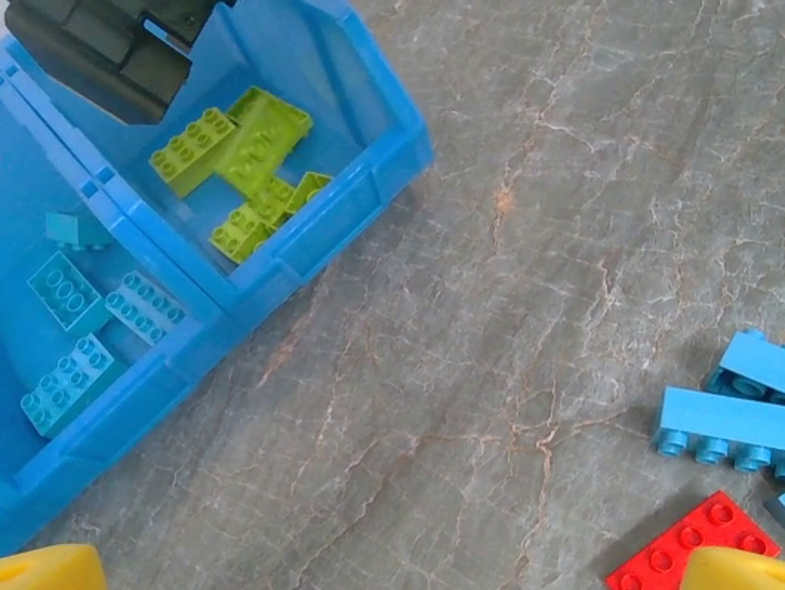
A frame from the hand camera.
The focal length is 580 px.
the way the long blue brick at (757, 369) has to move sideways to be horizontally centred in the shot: left.
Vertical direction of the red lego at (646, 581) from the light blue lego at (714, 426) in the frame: down
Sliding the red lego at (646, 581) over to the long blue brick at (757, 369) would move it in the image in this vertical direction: up.
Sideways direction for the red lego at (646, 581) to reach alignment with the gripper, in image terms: left.
